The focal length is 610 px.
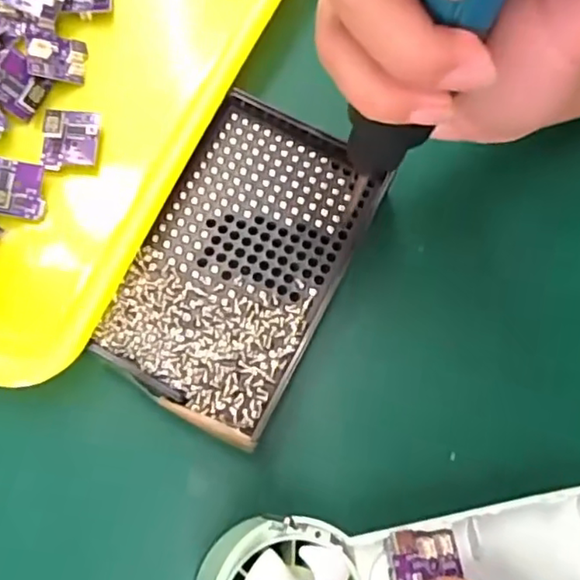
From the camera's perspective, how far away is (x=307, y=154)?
0.937ft

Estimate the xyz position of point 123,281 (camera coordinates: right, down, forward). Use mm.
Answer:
(-71, -4, 256)

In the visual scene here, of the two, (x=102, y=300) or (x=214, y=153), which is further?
(x=214, y=153)

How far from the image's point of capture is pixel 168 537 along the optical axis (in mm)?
447

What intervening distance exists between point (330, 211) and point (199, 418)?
0.11 metres

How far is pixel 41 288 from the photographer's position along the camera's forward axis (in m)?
0.26

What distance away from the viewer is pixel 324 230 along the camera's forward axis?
0.905 ft

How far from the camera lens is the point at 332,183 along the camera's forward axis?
28.2cm

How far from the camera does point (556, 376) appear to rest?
0.27m

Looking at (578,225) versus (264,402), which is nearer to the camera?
(264,402)

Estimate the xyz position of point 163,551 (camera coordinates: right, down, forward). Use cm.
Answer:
(-9.0, 18.5, 43.9)

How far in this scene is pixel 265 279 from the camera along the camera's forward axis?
0.874 ft

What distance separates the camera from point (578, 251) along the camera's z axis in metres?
0.29

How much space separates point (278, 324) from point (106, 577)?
0.26 m

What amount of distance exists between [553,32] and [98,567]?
409 mm

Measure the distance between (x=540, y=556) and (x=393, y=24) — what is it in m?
0.21

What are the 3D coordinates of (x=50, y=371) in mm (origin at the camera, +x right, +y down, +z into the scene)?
(-94, 32, 236)

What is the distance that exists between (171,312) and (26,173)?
96 mm

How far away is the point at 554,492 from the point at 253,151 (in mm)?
191

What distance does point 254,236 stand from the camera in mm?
271
